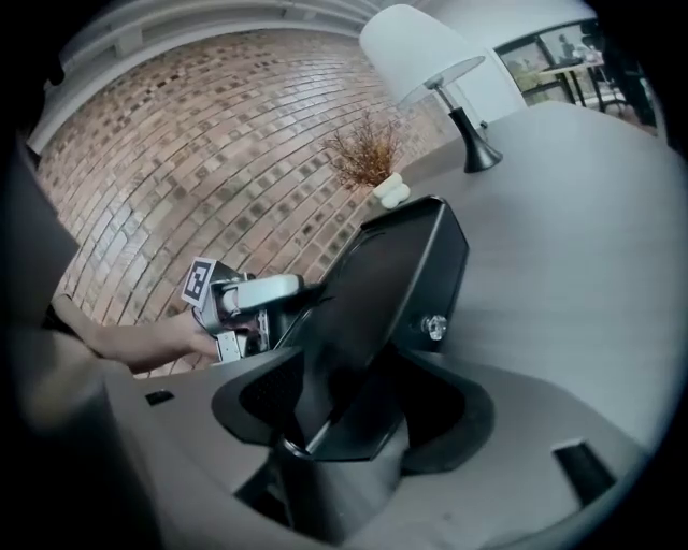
**Give the depth of the spot at (376,350) relative to the camera. I need it in cm. Round it.**
around 10 centimeters

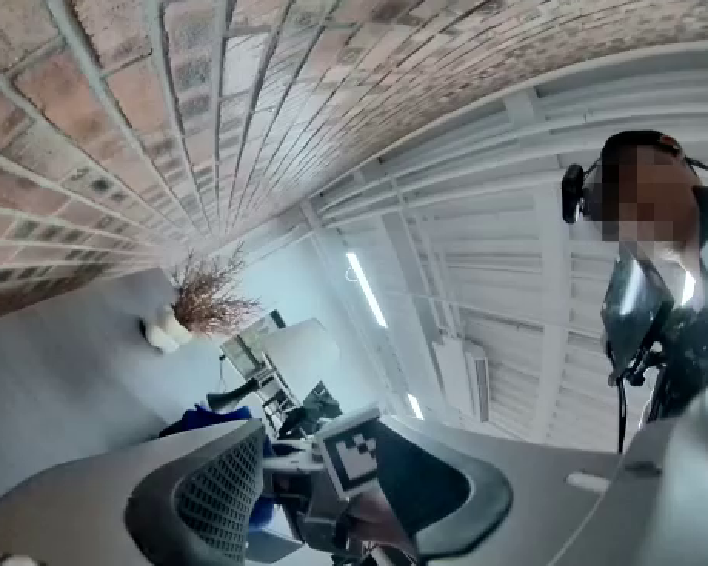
**Give the depth of the spot at (445,374) relative to the camera. I need it in cm. Round it.**
around 313 centimeters

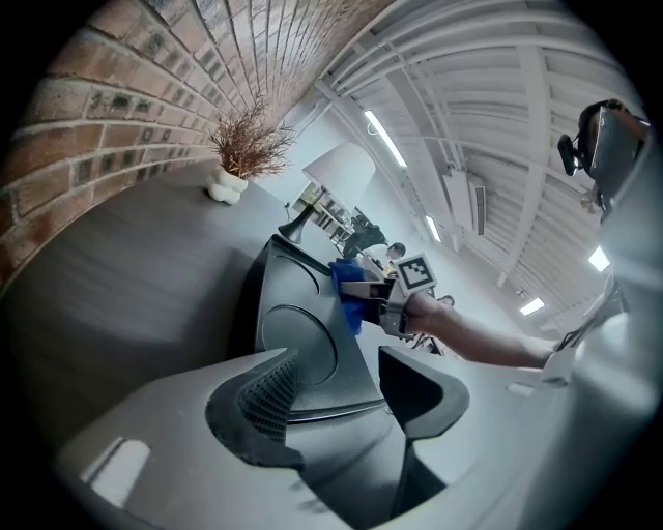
**Give the depth of the spot at (440,195) relative to the camera. I need it in cm. Round it.**
around 274 centimeters

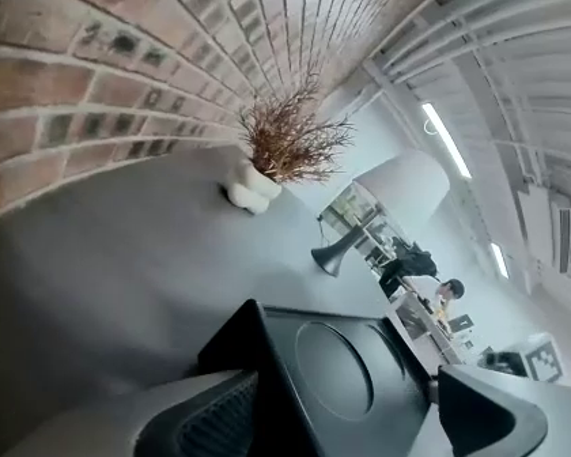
**Give the depth of the spot at (154,282) relative to the camera. I need it in cm. Round it.**
around 18 centimeters

